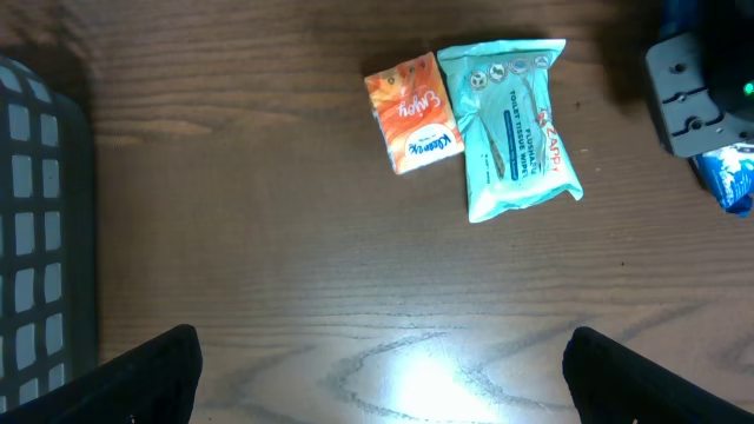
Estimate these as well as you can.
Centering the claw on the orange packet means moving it 2.3 centimetres to the right and 1.9 centimetres up.
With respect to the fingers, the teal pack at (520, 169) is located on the right.
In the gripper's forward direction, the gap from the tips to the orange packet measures 20.5 centimetres.
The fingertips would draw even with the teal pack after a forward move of 17.4 centimetres.
